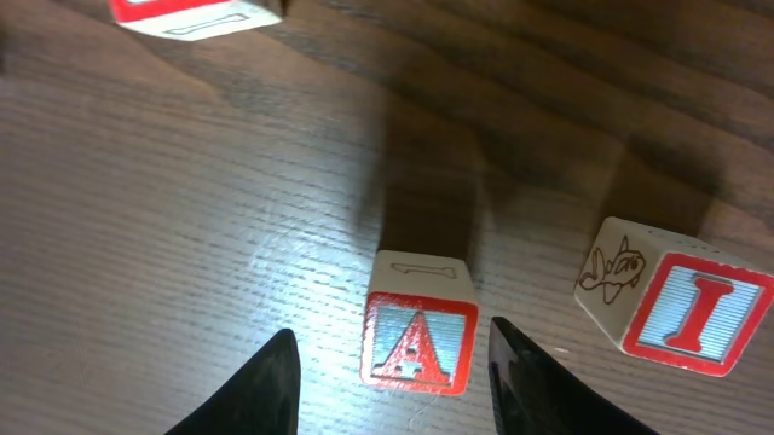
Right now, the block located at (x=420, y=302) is 17 mm from the gripper tips.
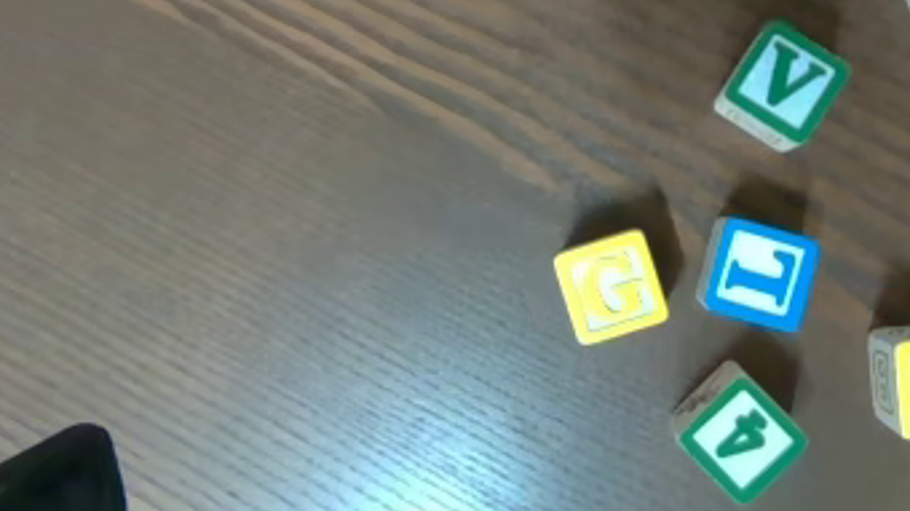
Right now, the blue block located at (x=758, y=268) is 190 mm from the gripper tips.
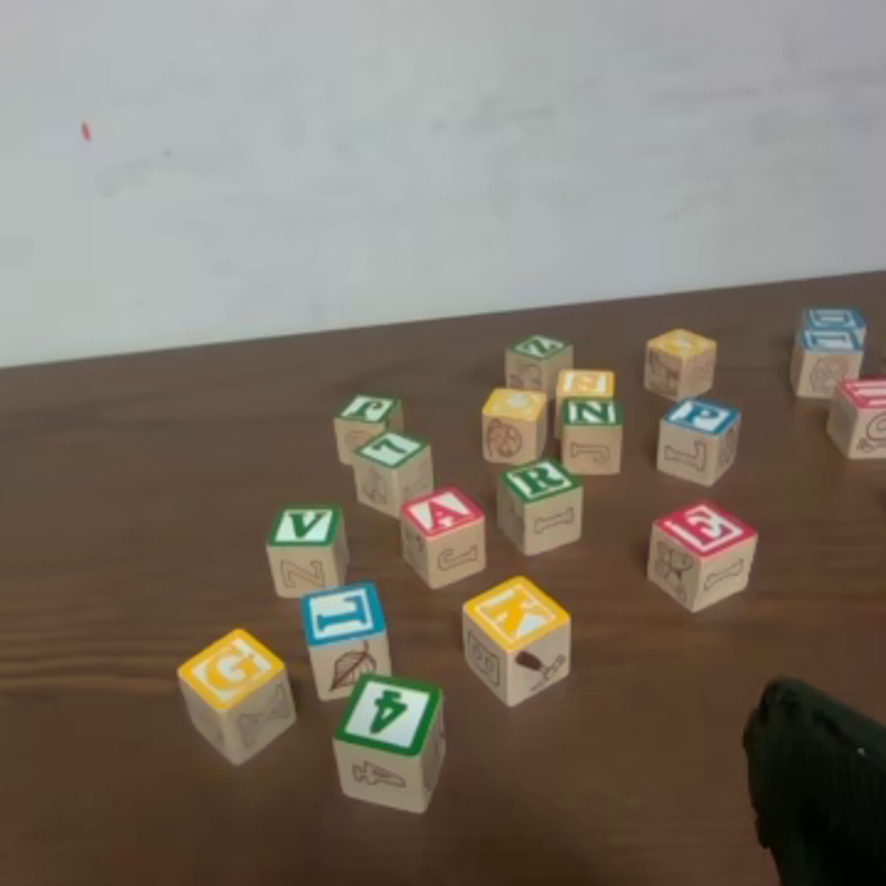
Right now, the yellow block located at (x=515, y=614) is 213 mm from the gripper tips.
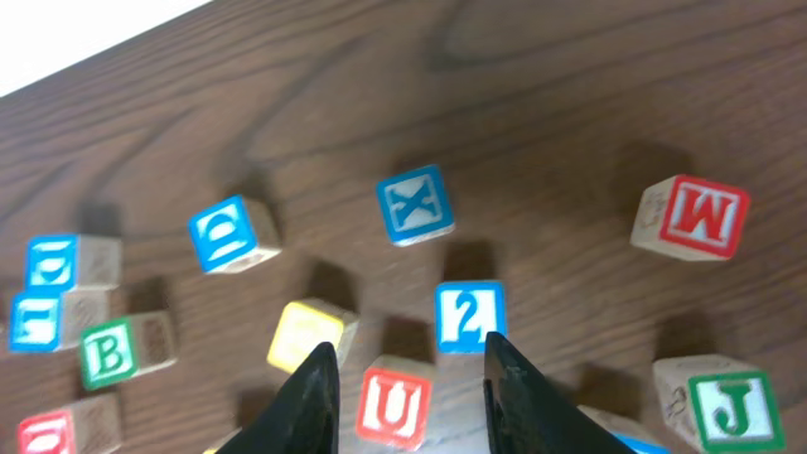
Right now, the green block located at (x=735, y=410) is 155 mm from the gripper tips.
